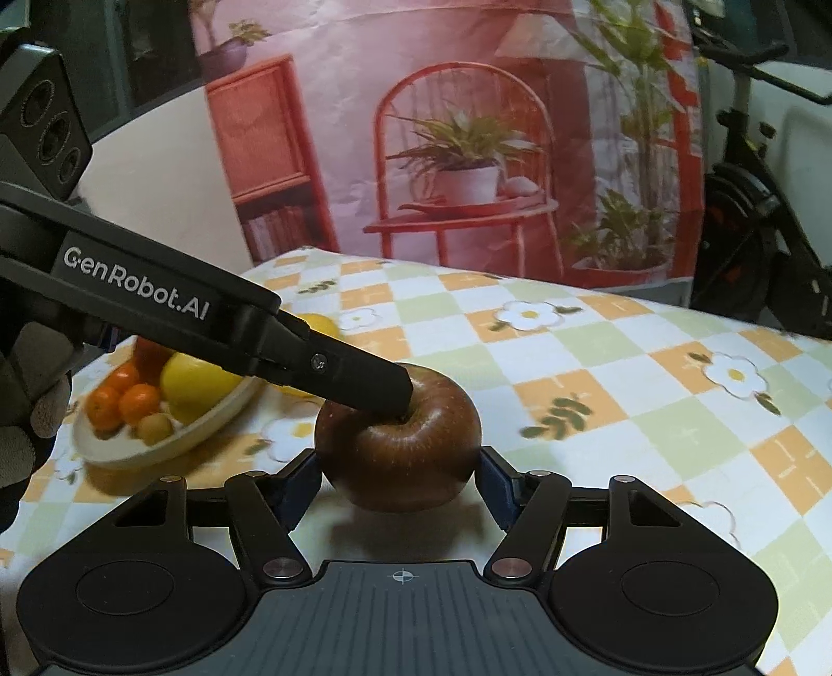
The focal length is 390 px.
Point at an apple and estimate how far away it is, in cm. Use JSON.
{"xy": [414, 463], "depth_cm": 12.0}
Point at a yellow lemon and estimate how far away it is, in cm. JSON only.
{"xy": [192, 384], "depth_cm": 22.1}
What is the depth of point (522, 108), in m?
0.696
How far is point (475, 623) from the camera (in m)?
0.045
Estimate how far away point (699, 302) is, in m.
0.981
